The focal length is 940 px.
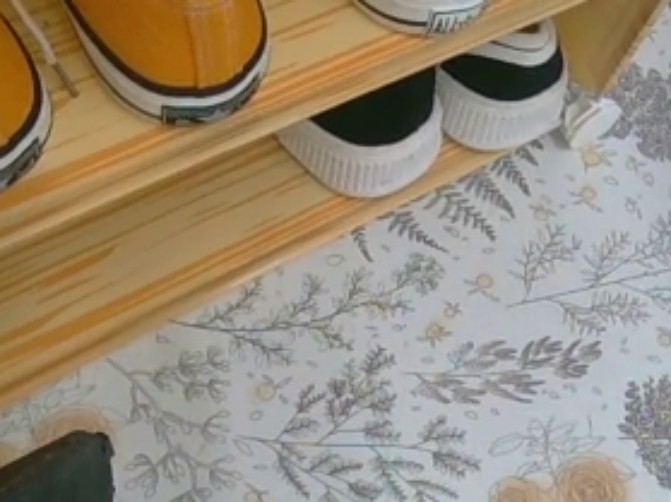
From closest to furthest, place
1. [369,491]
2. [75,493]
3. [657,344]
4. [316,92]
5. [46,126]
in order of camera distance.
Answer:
[75,493] → [46,126] → [316,92] → [369,491] → [657,344]

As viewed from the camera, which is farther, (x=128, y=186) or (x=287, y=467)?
(x=287, y=467)

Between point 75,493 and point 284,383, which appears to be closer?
point 75,493

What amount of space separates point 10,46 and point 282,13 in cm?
11.1

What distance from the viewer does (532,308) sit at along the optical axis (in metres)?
0.511

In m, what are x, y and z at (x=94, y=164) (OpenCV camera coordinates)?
(-0.085, -0.030, 0.348)

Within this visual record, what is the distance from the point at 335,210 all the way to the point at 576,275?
14.1 cm

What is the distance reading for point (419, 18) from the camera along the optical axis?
374 millimetres

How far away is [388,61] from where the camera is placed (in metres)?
0.383

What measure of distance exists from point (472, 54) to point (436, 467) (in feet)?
0.689

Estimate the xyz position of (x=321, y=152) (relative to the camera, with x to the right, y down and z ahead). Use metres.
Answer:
(-0.006, -0.050, 0.490)

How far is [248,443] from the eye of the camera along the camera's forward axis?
466 millimetres

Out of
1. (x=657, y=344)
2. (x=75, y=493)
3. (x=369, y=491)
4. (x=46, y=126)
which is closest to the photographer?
(x=75, y=493)

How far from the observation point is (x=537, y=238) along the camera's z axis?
0.530 metres

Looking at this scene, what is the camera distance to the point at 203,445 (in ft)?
1.520

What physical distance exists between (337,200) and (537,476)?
18.0 centimetres

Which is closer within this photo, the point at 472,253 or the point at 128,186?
the point at 128,186

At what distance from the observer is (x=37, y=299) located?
1.541 ft

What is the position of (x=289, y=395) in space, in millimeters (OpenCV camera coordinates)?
(-23, 74, 478)

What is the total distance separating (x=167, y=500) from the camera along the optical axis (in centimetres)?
45.1

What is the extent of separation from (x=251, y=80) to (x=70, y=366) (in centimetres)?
19.5

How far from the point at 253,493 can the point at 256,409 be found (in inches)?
1.68

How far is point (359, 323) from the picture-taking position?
1.635 ft
